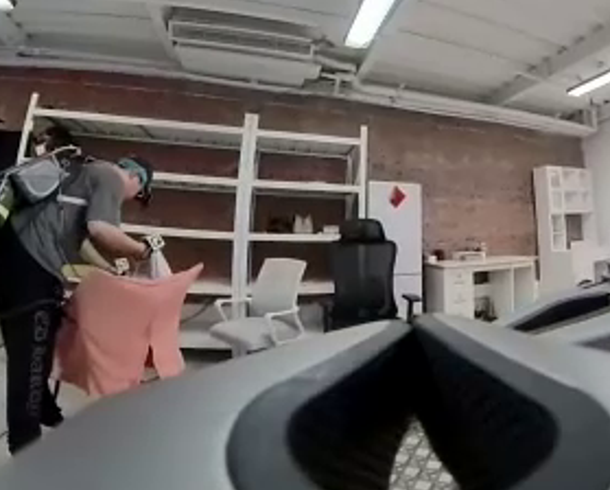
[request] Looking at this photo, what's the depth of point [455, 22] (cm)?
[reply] ~223.4 cm
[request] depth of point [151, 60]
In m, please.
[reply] ~3.085 m
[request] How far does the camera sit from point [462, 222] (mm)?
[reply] ~3544 mm
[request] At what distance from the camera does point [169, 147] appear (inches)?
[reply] ~121.0 in
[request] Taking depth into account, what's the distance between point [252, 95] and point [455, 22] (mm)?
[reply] ~2149 mm
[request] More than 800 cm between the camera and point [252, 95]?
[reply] no
